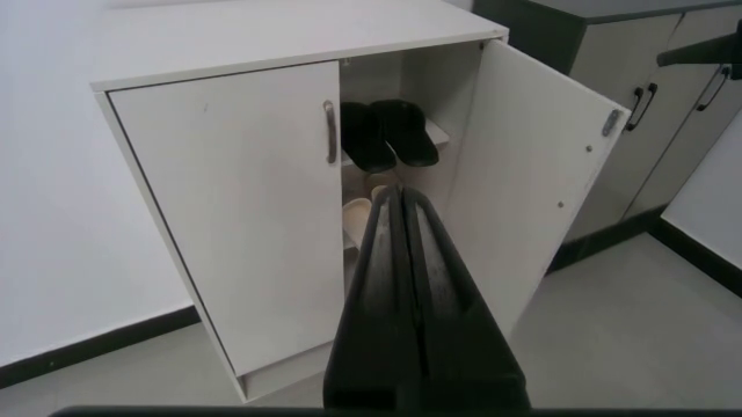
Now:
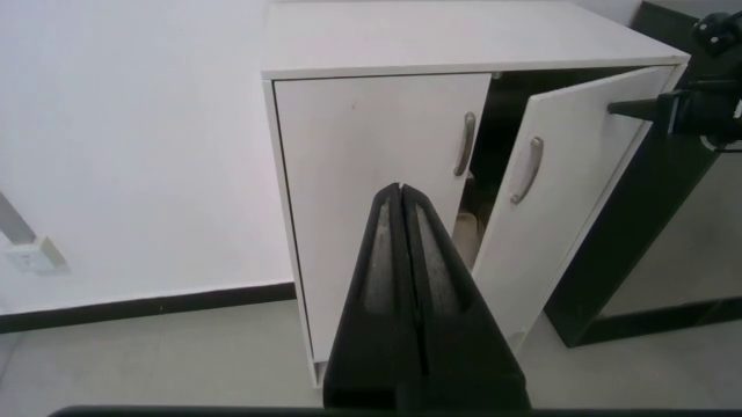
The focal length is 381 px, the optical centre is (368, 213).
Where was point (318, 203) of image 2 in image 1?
[193, 212]
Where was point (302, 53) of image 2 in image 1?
[137, 61]
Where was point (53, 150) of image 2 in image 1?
out of view
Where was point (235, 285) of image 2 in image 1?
[141, 319]
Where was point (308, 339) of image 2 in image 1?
[225, 357]
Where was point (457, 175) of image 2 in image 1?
[330, 163]
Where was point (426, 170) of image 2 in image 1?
[298, 163]
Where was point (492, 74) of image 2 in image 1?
[339, 61]
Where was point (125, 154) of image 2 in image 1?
out of view
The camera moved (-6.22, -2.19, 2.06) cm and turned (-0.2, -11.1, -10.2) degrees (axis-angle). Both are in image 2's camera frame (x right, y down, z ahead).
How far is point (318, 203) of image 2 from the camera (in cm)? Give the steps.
In image 1: (193, 212)
Lens distortion: small
Without the rotation = (193, 212) rotated by (0.2, 11.1, 10.2) degrees = (278, 188)
Disparity in x = 278 - 318 = -40 px
Pixels from centre = 278 - 368 = -90 px
Depth = (focal length * move right - pixels from centre * move ahead) / disparity = (381 * (-6.22) - (-90) * 2.06) / (-40) = (-2369.82 - (-185.4)) / (-40) = -2184.42 / (-40) = 54.6 cm
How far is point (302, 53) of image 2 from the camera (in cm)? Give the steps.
In image 1: (137, 61)
Lens distortion: small
Without the rotation = (137, 61) rotated by (0.2, 11.1, 10.2) degrees = (255, 43)
Disparity in x = 255 - 302 = -47 px
Pixels from centre = 255 - 368 = -113 px
Depth = (focal length * move right - pixels from centre * move ahead) / disparity = (381 * (-6.22) - (-113) * 2.06) / (-47) = (-2369.82 - (-232.78)) / (-47) = -2137.04 / (-47) = 45.5 cm
